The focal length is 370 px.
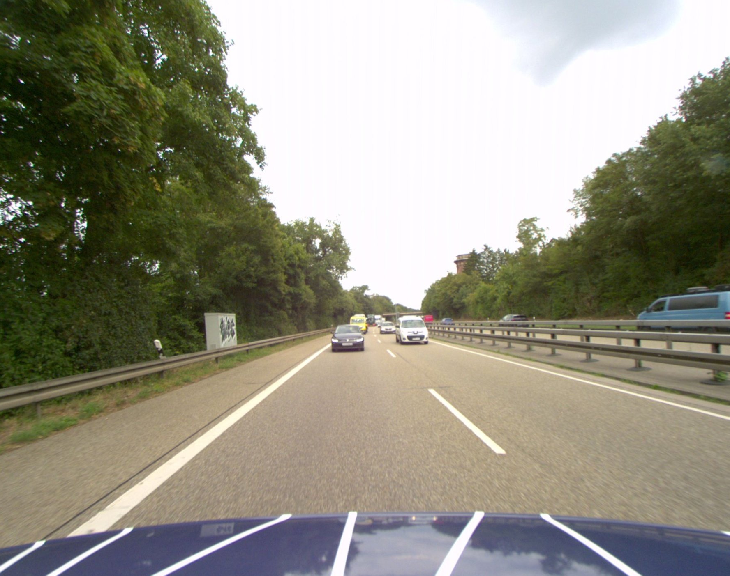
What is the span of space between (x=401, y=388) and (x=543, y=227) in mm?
67558

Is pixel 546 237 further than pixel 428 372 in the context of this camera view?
Yes

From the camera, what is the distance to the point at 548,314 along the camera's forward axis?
158ft

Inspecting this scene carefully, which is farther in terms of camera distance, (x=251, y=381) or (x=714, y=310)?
(x=714, y=310)

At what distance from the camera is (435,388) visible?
8892 mm

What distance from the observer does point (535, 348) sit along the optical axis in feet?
45.6

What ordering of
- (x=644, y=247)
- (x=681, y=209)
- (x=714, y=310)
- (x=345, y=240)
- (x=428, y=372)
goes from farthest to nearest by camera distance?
(x=345, y=240) > (x=644, y=247) > (x=681, y=209) > (x=714, y=310) > (x=428, y=372)

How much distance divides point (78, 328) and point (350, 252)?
57.8 meters

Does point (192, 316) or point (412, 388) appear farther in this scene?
point (192, 316)

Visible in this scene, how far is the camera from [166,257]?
12956 millimetres

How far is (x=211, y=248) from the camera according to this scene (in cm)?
2315

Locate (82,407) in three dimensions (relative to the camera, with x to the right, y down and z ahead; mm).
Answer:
(-6044, 2552, 7593)

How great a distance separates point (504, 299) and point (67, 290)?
207 feet

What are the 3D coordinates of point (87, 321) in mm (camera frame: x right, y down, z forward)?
(-7199, 876, 9422)

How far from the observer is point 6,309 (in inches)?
286

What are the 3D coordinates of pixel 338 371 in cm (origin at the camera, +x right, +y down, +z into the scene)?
(-91, 286, 1251)

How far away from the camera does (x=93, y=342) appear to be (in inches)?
358

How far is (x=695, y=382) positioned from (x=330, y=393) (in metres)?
7.84

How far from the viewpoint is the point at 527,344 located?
14.7 metres

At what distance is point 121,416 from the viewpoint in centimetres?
694

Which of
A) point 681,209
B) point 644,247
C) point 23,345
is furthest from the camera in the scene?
point 644,247

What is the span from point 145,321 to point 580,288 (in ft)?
139

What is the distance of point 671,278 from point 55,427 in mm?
38199
